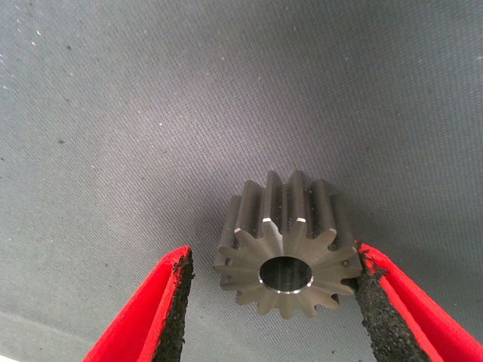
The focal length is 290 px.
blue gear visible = no
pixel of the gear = (286,249)
